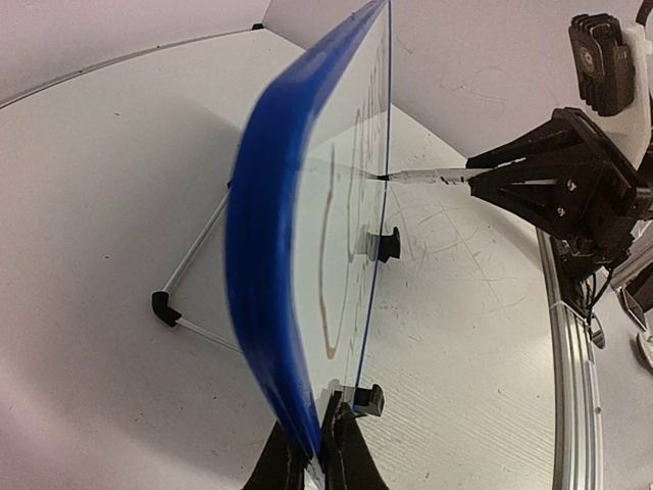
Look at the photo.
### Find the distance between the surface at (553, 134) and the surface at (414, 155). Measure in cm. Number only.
36.1

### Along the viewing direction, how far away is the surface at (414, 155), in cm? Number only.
53.6

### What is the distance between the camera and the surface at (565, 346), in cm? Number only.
39.0

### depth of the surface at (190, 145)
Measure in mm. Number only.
327

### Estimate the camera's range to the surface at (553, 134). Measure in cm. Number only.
18.2

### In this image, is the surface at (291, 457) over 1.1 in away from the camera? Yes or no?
Yes.

